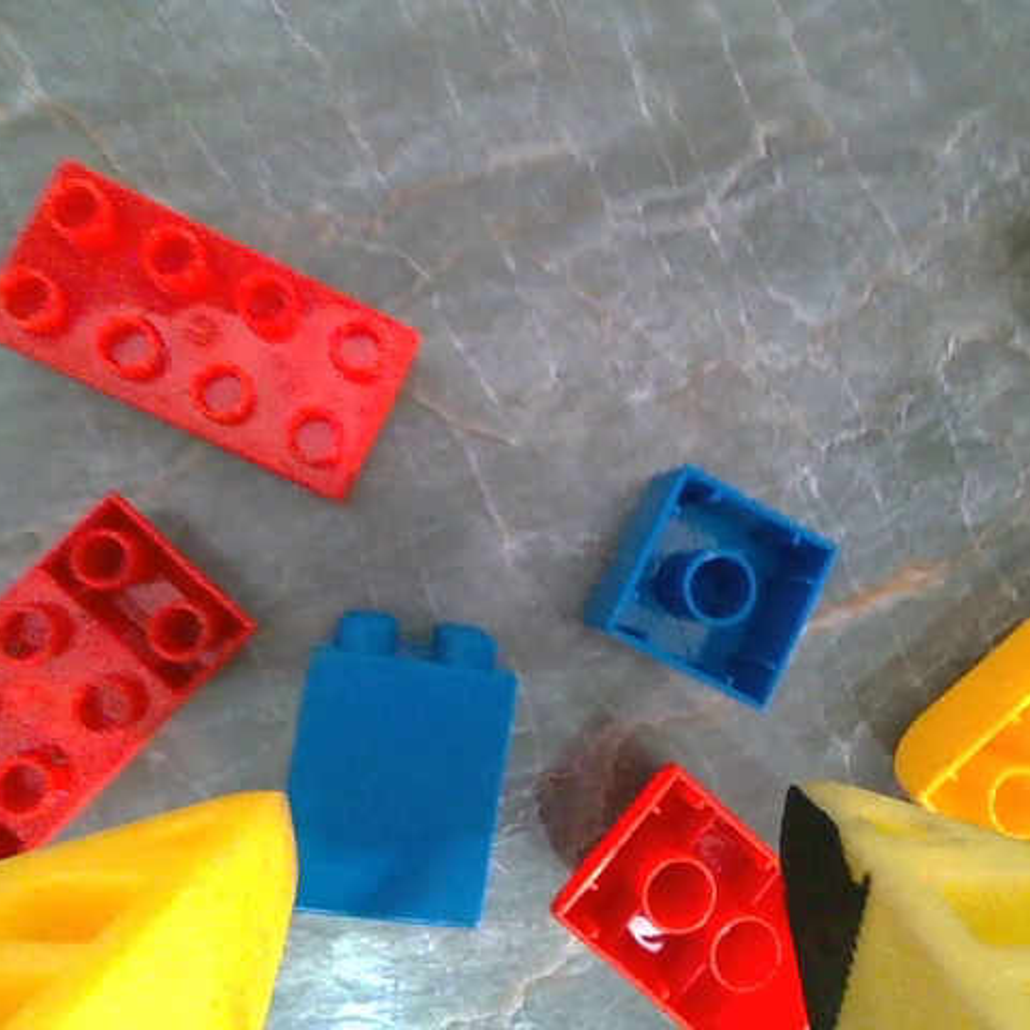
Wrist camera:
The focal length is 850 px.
Does a 0.02 m opening suffice to grasp the red lego at (114,290) across its width?
no
What's the real length of the red lego at (114,290), longest dimension, in meters?
0.063
How long would a straight line from the blue brick at (400,745) to the red lego at (114,290) be, in meters?
0.085
At what distance from the camera does the red lego at (114,290) appear, in meters?
0.134
